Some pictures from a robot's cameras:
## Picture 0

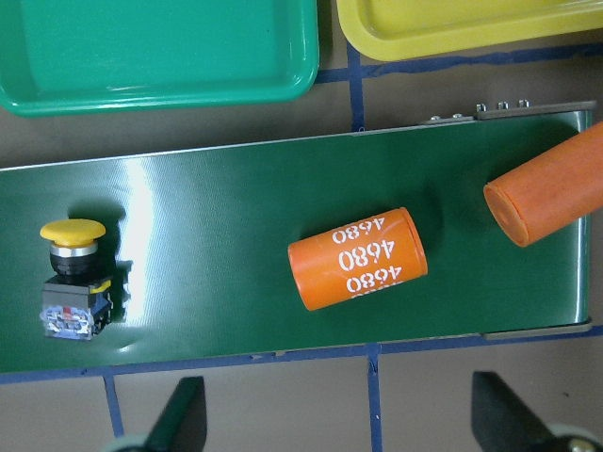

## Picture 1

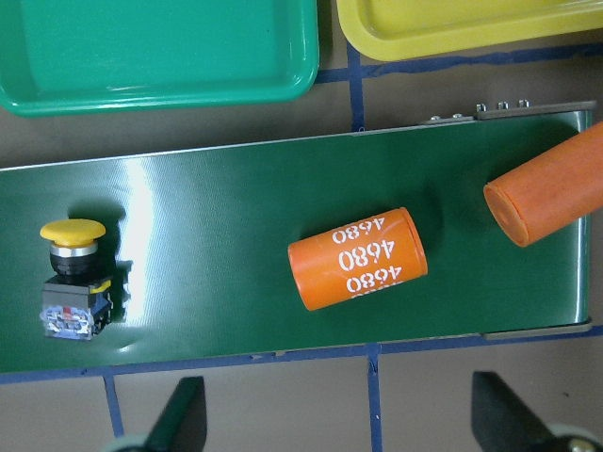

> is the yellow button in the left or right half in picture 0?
Left.
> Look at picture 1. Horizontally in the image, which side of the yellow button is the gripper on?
Right.
